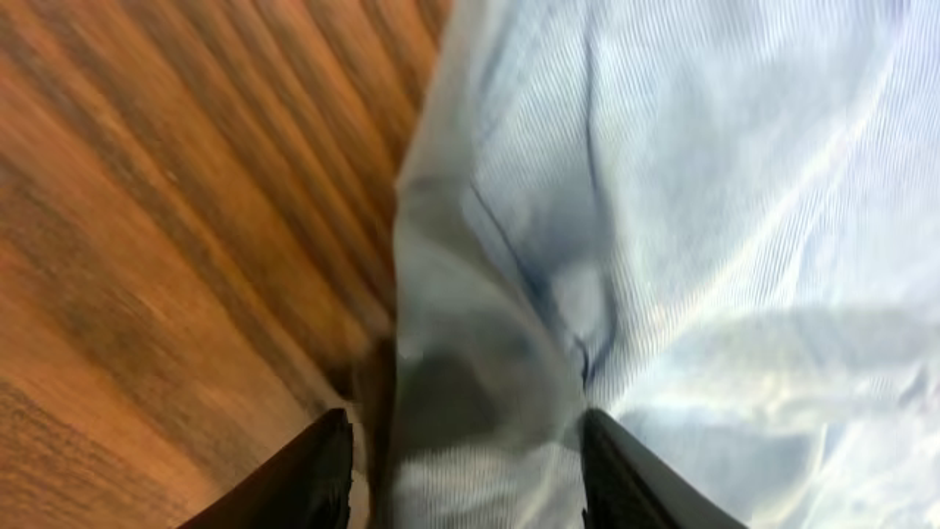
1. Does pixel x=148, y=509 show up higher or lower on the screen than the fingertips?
lower
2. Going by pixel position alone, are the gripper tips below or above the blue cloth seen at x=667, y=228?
below
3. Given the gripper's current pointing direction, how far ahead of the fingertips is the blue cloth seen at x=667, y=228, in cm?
about 2.2 cm
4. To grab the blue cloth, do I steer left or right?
right
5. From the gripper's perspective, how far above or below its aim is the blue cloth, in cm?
up: 3.5 cm
